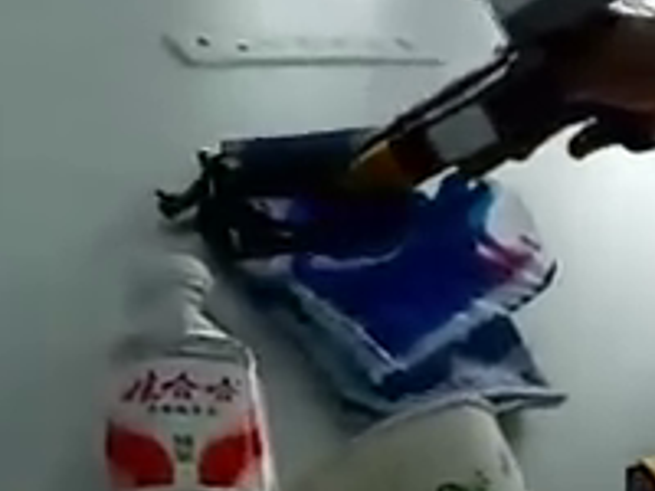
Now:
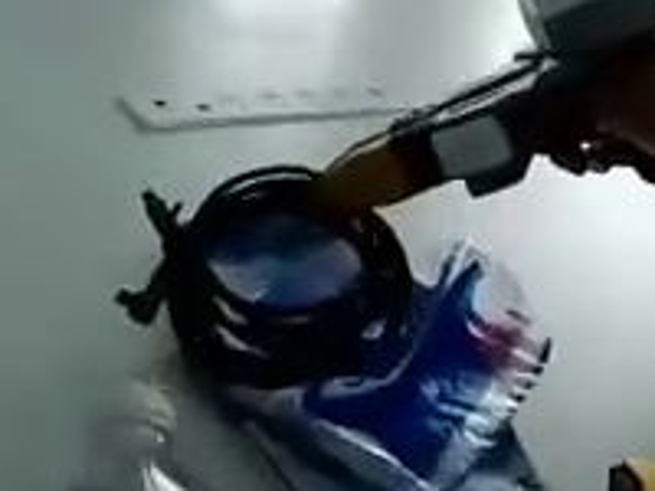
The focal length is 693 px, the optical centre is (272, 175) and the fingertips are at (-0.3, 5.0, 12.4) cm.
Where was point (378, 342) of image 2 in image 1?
[386, 232]
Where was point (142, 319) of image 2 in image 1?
[175, 214]
